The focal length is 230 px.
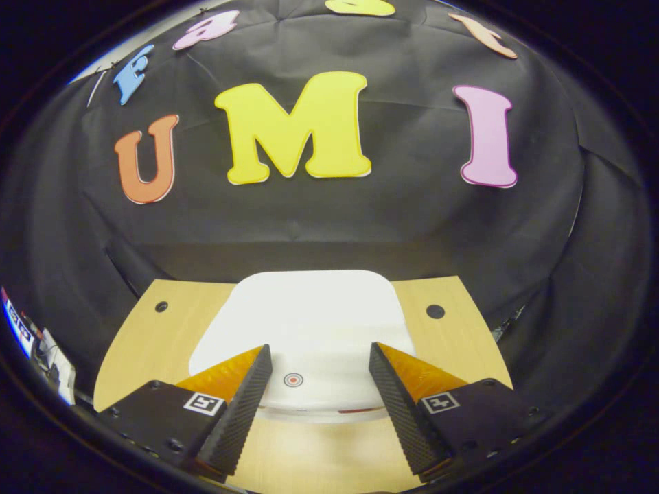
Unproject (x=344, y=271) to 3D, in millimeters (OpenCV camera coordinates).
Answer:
(19, 36, 283)

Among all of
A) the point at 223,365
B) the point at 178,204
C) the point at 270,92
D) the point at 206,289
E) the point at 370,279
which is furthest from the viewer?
the point at 206,289

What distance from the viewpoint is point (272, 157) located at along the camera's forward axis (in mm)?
449

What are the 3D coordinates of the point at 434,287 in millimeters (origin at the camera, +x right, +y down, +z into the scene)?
(326, 138, 617)

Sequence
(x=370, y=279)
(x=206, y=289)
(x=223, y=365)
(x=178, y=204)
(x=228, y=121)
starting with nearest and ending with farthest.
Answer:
(x=223, y=365), (x=370, y=279), (x=228, y=121), (x=178, y=204), (x=206, y=289)

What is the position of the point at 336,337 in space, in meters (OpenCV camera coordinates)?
(0.007, 0.096, 0.189)

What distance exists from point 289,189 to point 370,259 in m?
0.30

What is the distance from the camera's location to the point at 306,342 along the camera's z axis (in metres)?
0.18

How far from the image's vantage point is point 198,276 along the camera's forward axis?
663mm

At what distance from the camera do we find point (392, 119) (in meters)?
0.38

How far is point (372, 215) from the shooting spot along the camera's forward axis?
20.28 inches

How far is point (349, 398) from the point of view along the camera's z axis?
5.03 inches

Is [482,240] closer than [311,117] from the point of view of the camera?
No

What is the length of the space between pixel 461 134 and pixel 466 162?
0.08 meters

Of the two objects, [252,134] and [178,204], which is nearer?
[252,134]

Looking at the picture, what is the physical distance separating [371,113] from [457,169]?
0.770 feet

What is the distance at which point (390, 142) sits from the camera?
0.41 m

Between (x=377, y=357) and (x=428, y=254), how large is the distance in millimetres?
508

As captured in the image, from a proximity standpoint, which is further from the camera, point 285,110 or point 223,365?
point 285,110

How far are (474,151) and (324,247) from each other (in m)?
0.47

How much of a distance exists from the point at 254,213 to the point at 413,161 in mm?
407

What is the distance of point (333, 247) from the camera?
1.888 feet

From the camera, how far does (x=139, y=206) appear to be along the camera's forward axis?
49.8cm
